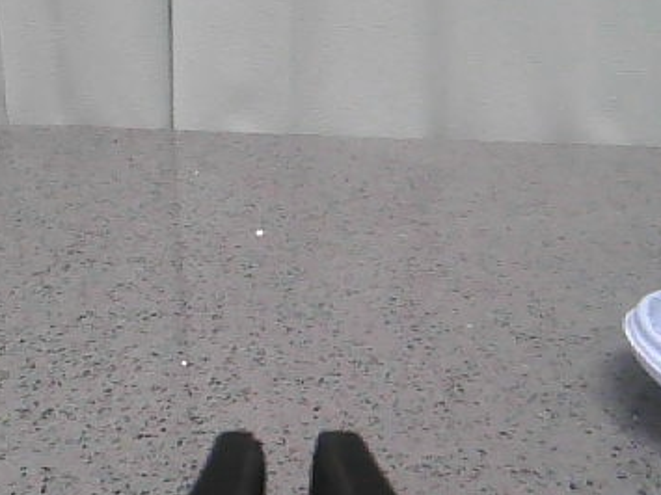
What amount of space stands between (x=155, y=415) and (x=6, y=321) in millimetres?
97

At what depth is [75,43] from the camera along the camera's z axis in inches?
24.14

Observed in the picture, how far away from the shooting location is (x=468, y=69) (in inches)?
24.36

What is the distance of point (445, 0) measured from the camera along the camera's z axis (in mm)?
600

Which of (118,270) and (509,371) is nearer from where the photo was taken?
(509,371)

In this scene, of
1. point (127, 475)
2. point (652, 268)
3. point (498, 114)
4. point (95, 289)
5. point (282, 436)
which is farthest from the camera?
point (498, 114)

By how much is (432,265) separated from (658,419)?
0.459 feet

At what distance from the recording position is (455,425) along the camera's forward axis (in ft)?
0.996

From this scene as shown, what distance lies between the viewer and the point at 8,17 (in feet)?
1.998

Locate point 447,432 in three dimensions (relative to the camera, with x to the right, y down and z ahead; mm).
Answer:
(38, 60, 300)

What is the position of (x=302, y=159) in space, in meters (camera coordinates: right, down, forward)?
(-0.018, -0.056, 0.576)

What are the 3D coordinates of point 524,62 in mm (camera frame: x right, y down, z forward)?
(128, -123, 616)

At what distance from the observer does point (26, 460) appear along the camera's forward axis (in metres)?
0.278

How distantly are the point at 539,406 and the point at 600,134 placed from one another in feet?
1.169

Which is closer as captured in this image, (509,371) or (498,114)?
(509,371)

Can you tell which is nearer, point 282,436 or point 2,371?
point 282,436

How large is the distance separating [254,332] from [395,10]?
0.314 metres

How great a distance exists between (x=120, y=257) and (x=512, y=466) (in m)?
0.219

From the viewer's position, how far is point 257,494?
0.095m

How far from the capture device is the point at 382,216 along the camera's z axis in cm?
48.6

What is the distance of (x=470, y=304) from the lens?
0.389 metres

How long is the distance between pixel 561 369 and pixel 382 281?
9.5 cm

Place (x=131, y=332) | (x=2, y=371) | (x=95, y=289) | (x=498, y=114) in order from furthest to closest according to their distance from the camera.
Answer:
(x=498, y=114), (x=95, y=289), (x=131, y=332), (x=2, y=371)
